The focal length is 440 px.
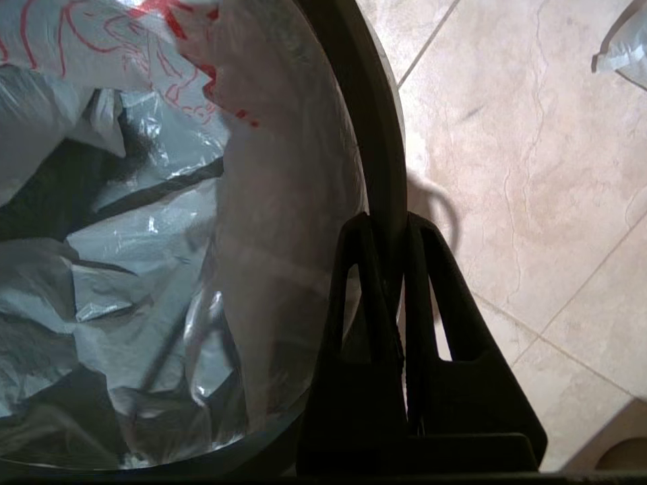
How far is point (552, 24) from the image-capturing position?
390 millimetres

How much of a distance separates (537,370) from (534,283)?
121 mm

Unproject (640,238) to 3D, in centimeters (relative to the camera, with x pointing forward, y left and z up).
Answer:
(46.4, -35.6, 0.5)

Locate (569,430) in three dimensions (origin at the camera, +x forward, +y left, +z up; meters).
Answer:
(0.553, -0.326, -0.249)

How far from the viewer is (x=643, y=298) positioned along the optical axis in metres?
0.490

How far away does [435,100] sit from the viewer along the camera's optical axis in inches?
16.21

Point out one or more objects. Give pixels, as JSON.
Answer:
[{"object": "hoop", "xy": [380, 155]}]

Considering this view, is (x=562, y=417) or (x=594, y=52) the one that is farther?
(x=562, y=417)

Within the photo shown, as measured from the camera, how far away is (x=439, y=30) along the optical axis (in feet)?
1.282

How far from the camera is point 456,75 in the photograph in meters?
0.404

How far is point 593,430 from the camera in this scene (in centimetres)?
55.5

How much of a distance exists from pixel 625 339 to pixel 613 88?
0.989 feet

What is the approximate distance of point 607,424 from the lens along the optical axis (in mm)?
551

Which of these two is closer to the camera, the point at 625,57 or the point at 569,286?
the point at 625,57

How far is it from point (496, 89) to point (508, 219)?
13.5 cm

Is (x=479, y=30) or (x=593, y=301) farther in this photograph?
(x=593, y=301)

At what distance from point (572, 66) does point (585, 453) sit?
502 mm

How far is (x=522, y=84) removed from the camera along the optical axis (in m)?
0.408
